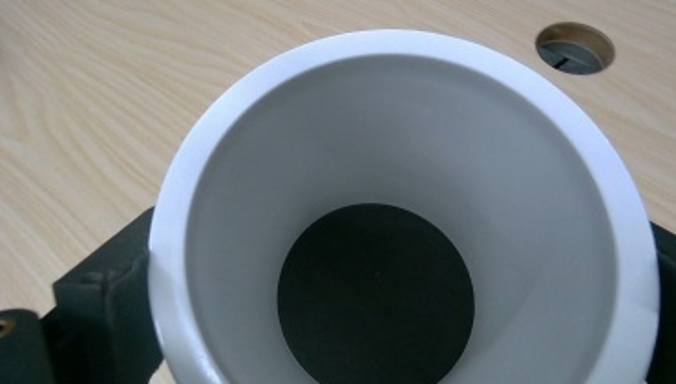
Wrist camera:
From the camera, how far is the spot at pixel column 172, row 116? Round it. -> 0.27 m
The cup seen at column 401, row 132 — depth? Round it. -> 0.10 m
What distance separates the spot at pixel column 477, row 207 from the camera? Round it. -> 0.11 m
Quick one: depth of the spot at pixel column 307, row 35? Round it. -> 0.29 m
What's the depth of the spot at pixel column 421, row 44 in this frame? Round it. -> 0.08 m
does the spot at pixel column 401, row 337 sit closer to the lens than the spot at pixel column 163, row 48 does -> yes
